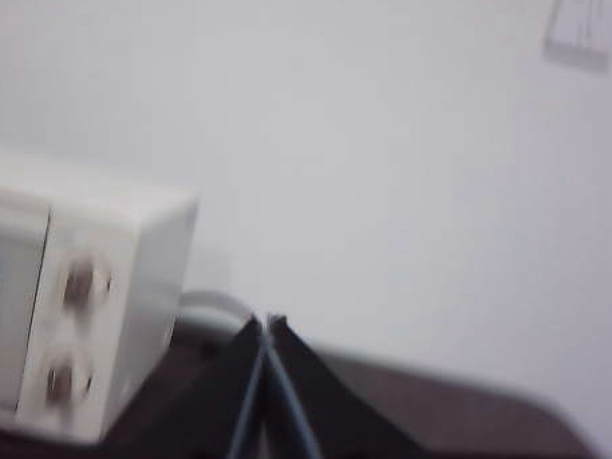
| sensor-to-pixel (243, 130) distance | 78.5 centimeters |
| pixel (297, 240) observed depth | 81.7 centimeters |
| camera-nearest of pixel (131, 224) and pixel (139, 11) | pixel (131, 224) |
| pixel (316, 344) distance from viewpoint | 84.8 centimeters |
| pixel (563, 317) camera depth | 83.9 centimeters |
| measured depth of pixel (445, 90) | 78.5 centimeters |
